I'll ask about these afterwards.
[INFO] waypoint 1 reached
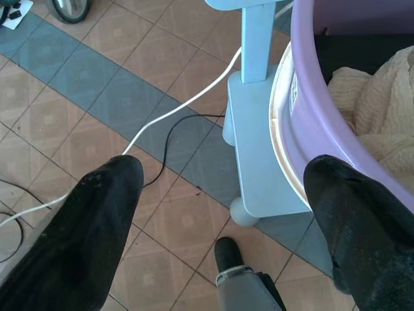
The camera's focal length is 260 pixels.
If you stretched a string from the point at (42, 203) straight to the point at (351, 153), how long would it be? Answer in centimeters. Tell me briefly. 93.6 centimetres or so.
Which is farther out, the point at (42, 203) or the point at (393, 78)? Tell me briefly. I think the point at (42, 203).
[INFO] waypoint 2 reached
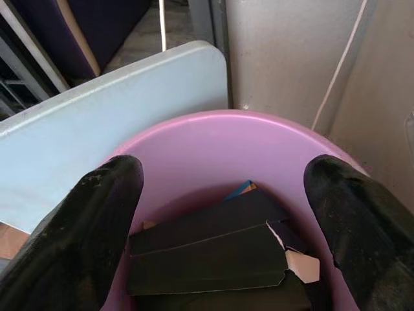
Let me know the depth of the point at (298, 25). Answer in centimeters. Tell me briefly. Roughly 66.8 centimetres from the viewpoint.
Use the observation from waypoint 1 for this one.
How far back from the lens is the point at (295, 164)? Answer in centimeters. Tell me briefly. That's 26.3 centimetres.
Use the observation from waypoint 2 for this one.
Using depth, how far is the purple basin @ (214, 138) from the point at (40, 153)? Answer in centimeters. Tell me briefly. Around 22.0 centimetres.
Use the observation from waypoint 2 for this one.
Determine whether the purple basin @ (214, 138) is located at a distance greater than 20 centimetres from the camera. Yes
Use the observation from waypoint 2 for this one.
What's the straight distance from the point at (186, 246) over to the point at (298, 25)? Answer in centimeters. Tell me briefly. Just about 61.5 centimetres.
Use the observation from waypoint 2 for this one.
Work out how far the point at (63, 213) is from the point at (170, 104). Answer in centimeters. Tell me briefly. Around 32.1 centimetres.
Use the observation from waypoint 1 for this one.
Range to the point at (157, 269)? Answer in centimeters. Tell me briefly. 75.8 centimetres from the camera.
